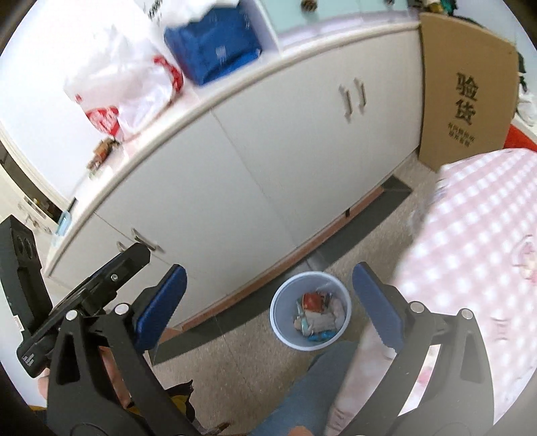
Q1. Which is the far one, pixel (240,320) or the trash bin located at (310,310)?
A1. pixel (240,320)

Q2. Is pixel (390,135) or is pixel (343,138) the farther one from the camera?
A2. pixel (390,135)

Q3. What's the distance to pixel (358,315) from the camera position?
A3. 27.0 inches

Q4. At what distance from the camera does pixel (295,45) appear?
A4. 18.0 inches

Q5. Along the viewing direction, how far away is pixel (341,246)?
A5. 35.1 inches

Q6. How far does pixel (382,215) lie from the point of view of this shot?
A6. 34.9 inches

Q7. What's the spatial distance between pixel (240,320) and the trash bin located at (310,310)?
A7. 14.2 inches

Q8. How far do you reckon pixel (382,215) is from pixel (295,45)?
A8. 31.9 inches

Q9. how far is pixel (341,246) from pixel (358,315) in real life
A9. 12.8 inches

